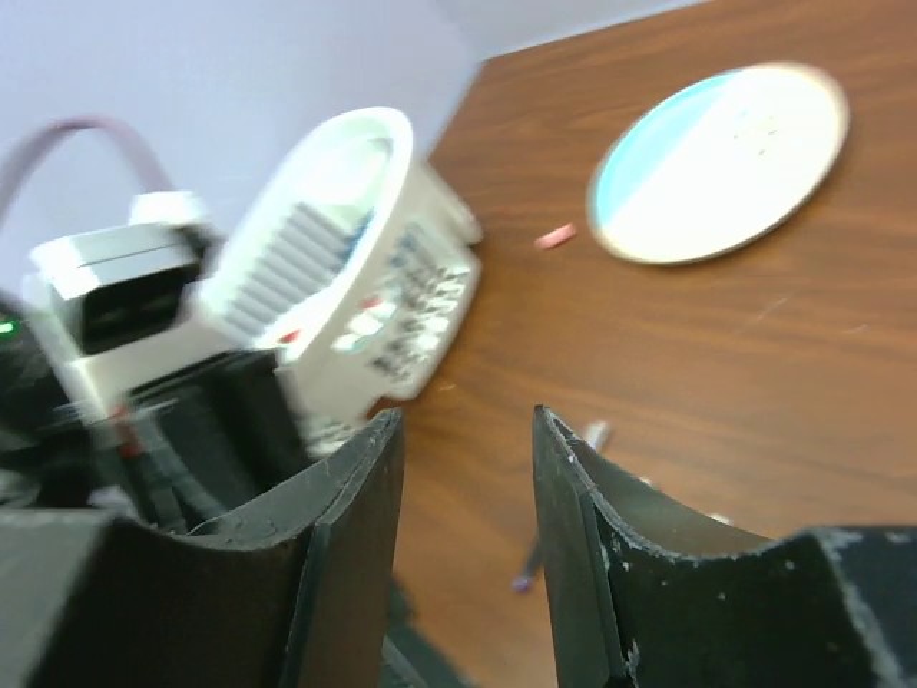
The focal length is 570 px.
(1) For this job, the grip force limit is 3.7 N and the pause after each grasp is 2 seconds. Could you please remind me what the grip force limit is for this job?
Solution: It is 3.7 N.
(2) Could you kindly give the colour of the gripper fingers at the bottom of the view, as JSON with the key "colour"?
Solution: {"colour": "black"}
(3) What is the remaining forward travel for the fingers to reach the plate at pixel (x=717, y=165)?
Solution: approximately 351 mm
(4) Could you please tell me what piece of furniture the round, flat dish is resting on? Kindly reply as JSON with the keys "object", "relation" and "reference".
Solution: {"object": "plate", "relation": "on", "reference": "table"}
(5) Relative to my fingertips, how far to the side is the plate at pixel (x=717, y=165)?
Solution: 214 mm right
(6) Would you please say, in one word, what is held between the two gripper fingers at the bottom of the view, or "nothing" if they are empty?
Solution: Nothing
